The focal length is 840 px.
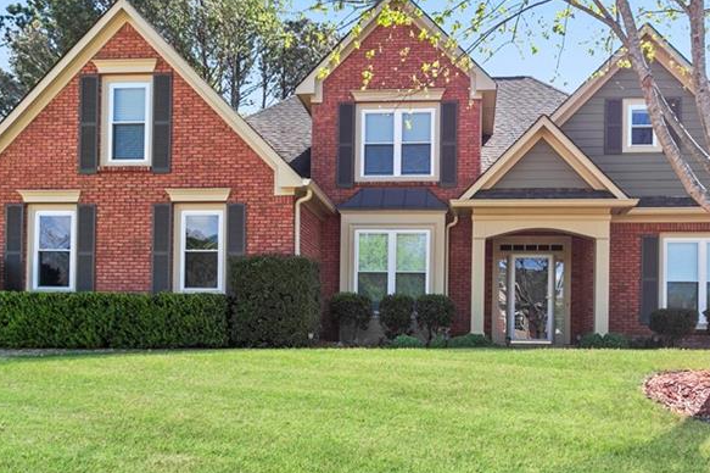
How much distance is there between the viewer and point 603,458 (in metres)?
6.54

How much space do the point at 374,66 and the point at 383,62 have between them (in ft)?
0.76

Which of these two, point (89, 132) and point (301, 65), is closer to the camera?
point (89, 132)

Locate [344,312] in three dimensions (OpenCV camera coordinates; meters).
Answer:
(-0.20, 1.48, 16.60)

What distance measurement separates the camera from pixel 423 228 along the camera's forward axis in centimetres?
1720

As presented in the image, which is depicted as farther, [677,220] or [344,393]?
[677,220]

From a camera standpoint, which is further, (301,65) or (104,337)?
(301,65)

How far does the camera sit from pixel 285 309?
1431 centimetres

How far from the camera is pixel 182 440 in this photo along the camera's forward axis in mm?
7341

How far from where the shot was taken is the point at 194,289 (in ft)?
53.6

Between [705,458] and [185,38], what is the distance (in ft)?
95.1

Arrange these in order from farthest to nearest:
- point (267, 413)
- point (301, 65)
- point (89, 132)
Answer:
1. point (301, 65)
2. point (89, 132)
3. point (267, 413)

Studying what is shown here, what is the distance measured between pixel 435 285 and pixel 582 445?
1018 centimetres

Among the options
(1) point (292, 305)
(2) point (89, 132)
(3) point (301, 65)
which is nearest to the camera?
(1) point (292, 305)

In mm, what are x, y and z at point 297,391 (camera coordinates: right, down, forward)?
(-593, 1635, 9025)

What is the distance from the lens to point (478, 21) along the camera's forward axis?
31.1 ft

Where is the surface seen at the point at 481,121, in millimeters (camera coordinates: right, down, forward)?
(2732, -2480, 17932)

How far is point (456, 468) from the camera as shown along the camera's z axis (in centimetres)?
643

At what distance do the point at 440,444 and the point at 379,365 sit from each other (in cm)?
368

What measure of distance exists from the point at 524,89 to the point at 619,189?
655 centimetres

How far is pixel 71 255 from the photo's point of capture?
16886 millimetres

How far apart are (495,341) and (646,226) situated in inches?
154

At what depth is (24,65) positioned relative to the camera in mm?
34183
